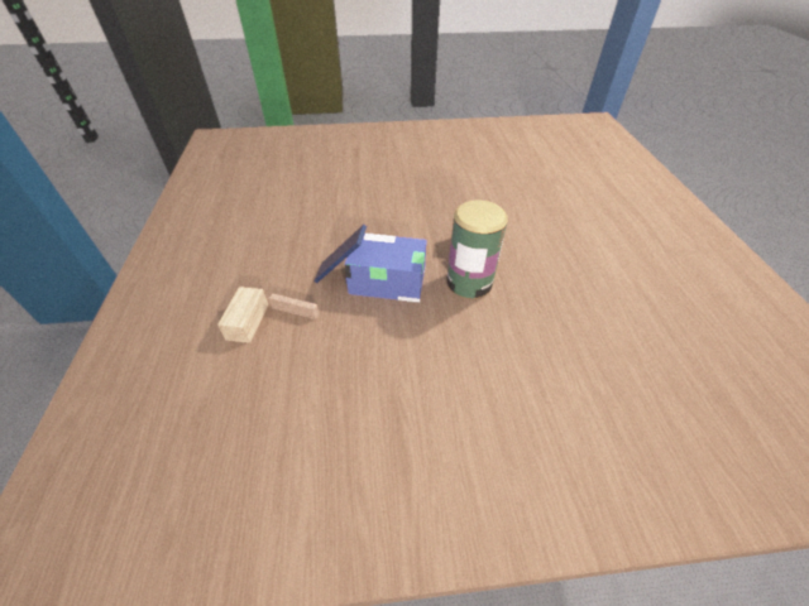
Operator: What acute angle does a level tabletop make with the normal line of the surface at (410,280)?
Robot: 0°
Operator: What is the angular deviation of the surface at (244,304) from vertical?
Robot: 90°
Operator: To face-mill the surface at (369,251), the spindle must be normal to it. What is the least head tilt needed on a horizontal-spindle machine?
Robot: 90°
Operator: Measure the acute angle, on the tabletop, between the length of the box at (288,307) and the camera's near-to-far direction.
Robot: 73°
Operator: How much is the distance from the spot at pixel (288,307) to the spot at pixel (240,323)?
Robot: 3 inches
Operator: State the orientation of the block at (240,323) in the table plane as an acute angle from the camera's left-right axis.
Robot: 83°
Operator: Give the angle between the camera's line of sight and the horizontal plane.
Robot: 47°
